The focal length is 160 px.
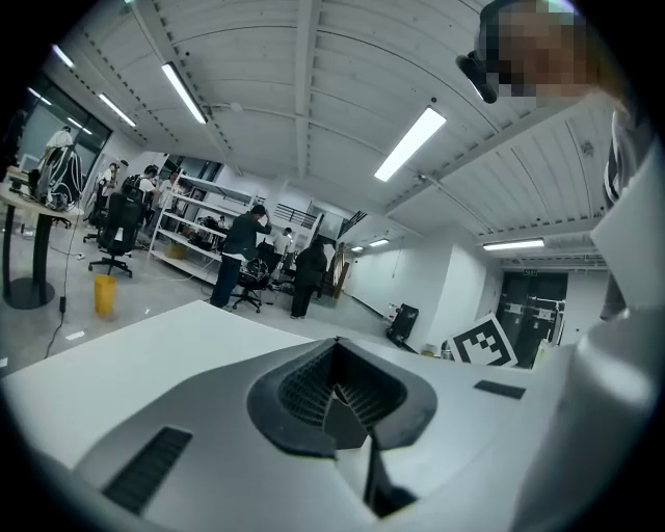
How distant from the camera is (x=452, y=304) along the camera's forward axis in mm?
2642

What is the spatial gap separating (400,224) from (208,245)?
4.088 meters

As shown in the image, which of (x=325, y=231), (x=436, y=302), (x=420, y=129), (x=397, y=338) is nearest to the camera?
(x=420, y=129)

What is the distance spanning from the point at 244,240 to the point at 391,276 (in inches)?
148.51

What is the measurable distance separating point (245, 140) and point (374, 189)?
107.25 inches

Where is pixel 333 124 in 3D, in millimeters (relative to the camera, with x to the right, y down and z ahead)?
(3, -1861, 1668)

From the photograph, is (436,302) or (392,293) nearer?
(436,302)

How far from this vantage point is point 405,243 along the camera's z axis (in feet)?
13.627

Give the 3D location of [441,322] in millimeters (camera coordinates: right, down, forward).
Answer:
(2097, 1131, 2588)

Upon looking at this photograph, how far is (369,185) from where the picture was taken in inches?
109.58

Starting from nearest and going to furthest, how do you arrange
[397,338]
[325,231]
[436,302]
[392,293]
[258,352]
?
[258,352] → [436,302] → [397,338] → [392,293] → [325,231]

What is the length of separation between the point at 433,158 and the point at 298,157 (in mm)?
2054

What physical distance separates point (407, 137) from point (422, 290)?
287.5 centimetres

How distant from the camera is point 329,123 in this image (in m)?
1.663

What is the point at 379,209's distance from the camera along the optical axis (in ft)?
10.855

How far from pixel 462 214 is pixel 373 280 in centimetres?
313.9

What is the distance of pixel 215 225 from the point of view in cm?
259.0

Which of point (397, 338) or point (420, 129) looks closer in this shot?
point (420, 129)

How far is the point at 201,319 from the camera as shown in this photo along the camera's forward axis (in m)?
0.369

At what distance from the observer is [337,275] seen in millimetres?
4341

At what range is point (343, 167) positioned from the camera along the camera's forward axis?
8.363 feet

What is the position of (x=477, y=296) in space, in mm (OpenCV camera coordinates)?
(3297, 737, 2794)

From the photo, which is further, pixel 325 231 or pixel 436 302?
pixel 325 231
